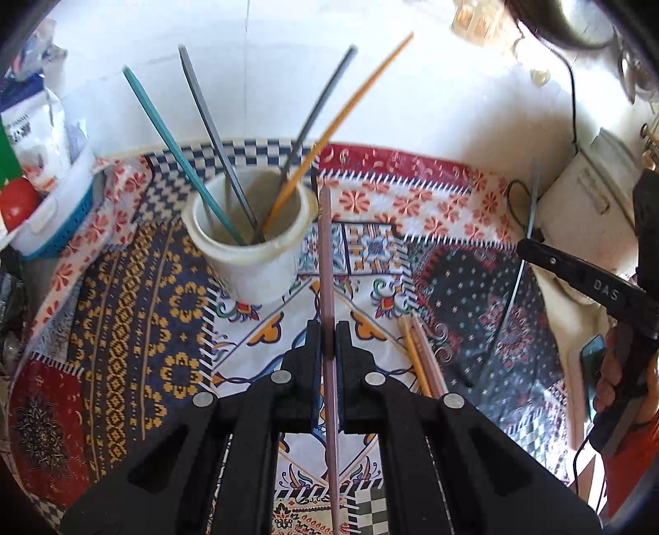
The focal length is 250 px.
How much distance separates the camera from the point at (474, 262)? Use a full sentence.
Looking through the camera, the point at (474, 262) is about 0.303 m away.
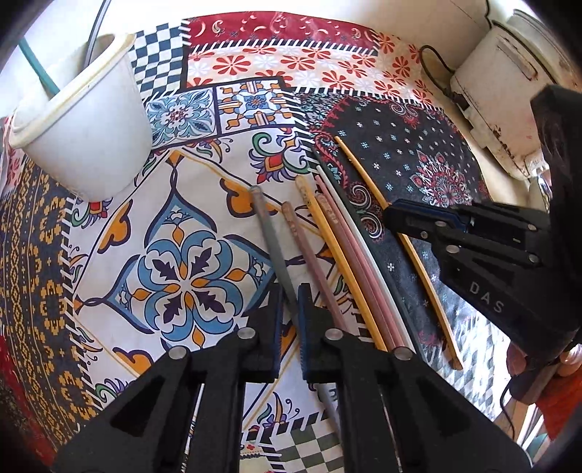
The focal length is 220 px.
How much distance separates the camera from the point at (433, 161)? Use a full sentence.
Looking through the camera, the point at (433, 161) is about 0.194 m away.
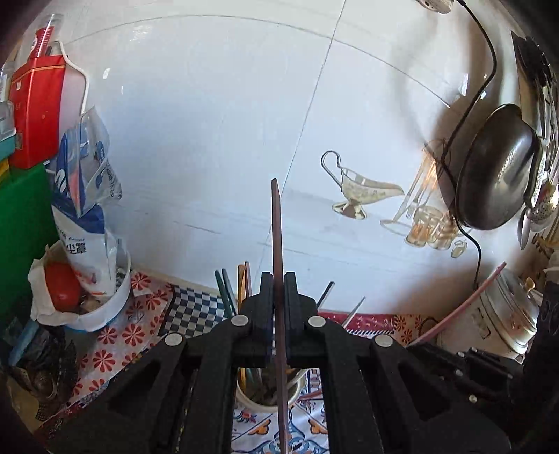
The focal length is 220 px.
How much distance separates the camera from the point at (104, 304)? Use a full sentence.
Looking through the camera, the point at (104, 304) is about 0.208 m away.
